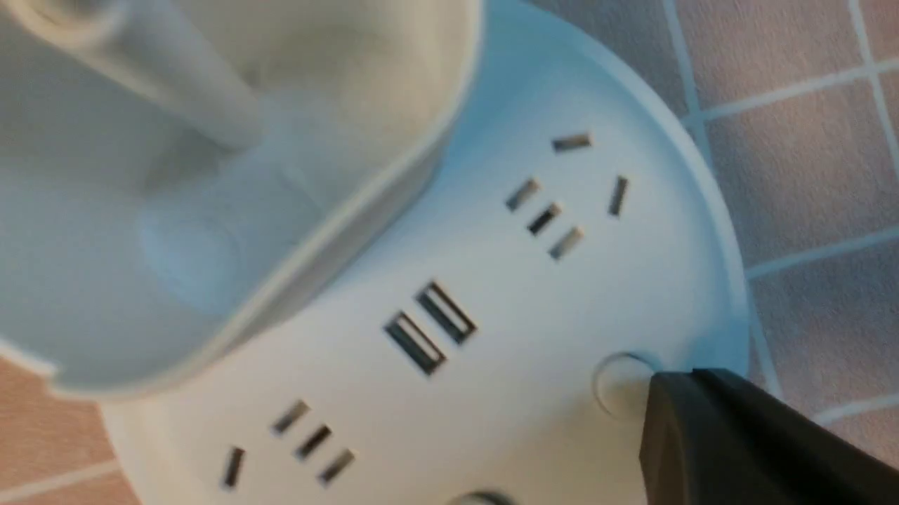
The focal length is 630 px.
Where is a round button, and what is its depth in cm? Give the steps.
Position in the image: (626, 372)
Edge pixels: (614, 418), (628, 354)
Size in pixels = sqrt((628 - 614)**2 + (418 - 354)**2) = 66 px
Physical size ~ 1.2 cm
Distance = focal length * physical size / size in pixels = 630 * 1.2 / 66 = 11.5 cm
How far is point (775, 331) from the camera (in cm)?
14.6
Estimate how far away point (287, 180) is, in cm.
11.6
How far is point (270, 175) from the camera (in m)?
0.116
